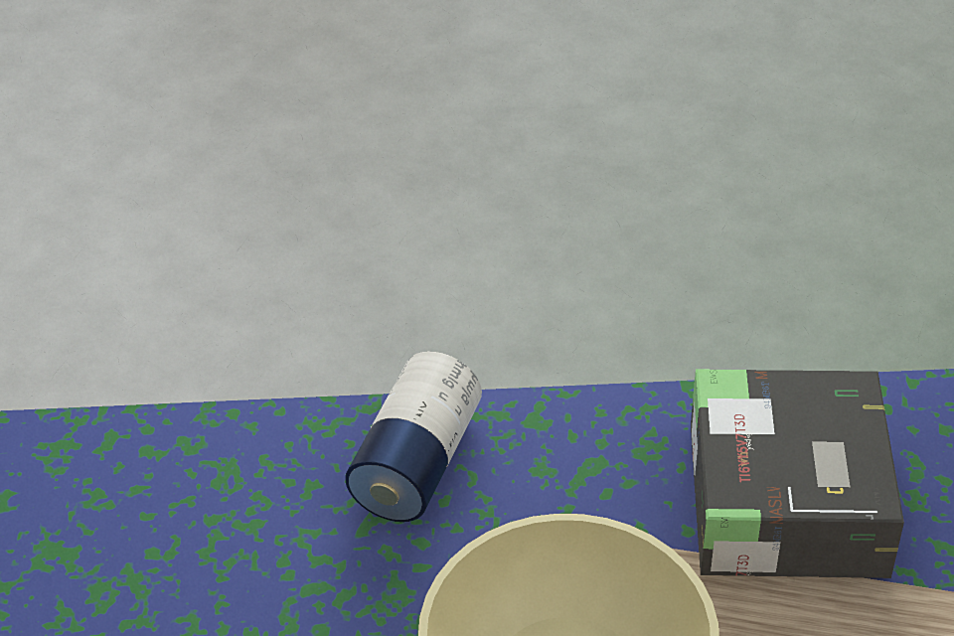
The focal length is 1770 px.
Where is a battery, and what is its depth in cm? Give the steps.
Position in the image: (413, 437)
Edge pixels: (374, 514), (453, 357)
Apparent span = √((453 - 374)² + (514 - 357)²) = 176 px
Physical span ≈ 6.9 cm
Distance = focal length × physical span / apparent span = 1770 × 6.9 / 176 = 69.4 cm
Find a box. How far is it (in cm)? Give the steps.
Position in the image: (794, 474)
Edge pixels: (797, 371), (797, 575)
Apparent span = 575 - 371 = 204 px
Physical span ≈ 8.0 cm
Distance = focal length × physical span / apparent span = 1770 × 8.0 / 204 = 69.4 cm
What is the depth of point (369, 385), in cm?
186.0
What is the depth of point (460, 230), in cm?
203.1
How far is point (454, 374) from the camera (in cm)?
68.7
